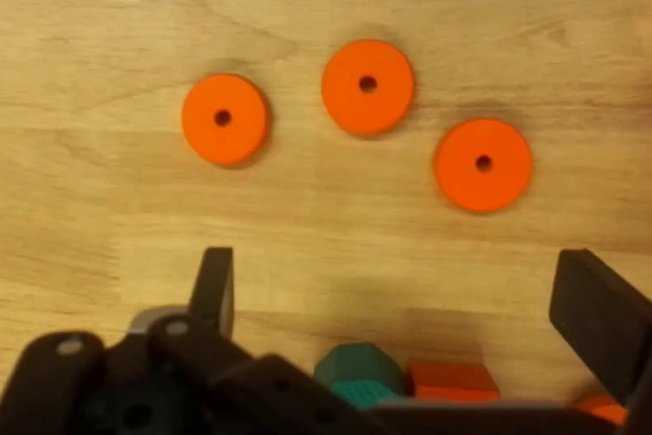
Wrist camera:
The true width of the orange disc at (366, 76) is 1.4 inches.
From the lens, the orange disc at (366, 76) is about 9.4 inches away.
